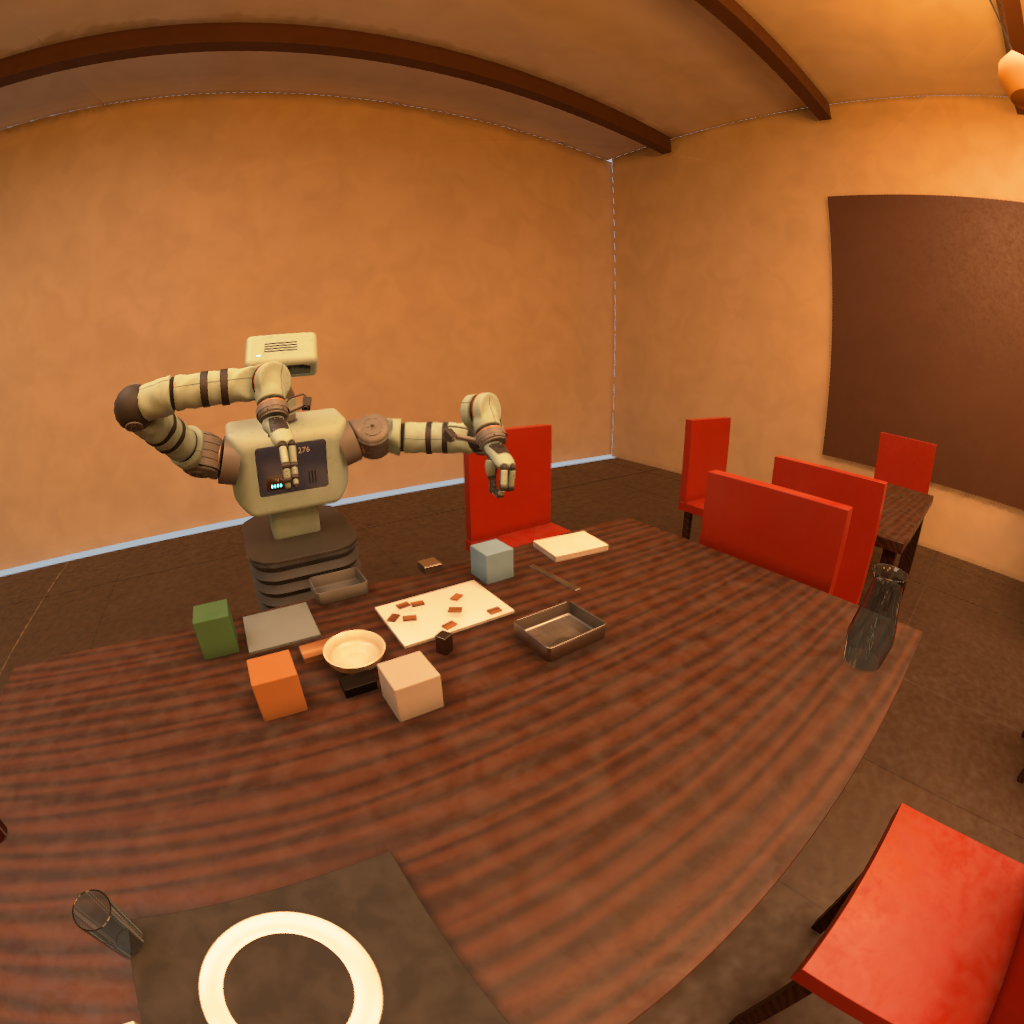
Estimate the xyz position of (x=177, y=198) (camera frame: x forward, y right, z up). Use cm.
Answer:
(282.0, -300.3, 281.4)

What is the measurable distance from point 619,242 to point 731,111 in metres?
2.404

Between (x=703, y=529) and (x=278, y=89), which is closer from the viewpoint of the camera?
(x=703, y=529)

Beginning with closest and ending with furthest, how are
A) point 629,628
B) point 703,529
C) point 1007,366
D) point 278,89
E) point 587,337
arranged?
point 629,628 < point 703,529 < point 1007,366 < point 278,89 < point 587,337

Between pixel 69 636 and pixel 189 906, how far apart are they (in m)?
2.867

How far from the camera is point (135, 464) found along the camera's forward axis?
331.7 cm

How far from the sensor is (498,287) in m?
4.940

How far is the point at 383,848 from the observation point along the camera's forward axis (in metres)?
0.460

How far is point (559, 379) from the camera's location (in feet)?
18.908

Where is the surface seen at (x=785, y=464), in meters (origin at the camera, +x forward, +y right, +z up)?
(1.581, 1.037, 0.180)

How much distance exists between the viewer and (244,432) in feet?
3.389

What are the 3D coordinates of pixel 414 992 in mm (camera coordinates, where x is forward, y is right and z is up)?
(277, -93, -459)

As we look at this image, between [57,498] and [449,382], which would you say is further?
[449,382]

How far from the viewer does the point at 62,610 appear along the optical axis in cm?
217.9

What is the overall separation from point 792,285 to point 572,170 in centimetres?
319.7

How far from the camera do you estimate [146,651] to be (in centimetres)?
78.6

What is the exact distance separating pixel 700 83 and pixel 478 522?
469.7 centimetres

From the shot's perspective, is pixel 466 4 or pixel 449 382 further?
pixel 449 382

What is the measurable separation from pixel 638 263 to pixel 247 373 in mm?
5814

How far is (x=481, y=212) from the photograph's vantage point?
178.82 inches

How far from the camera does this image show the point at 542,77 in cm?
320.1

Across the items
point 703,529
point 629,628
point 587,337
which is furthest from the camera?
point 587,337

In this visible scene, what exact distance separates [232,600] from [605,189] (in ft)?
21.153
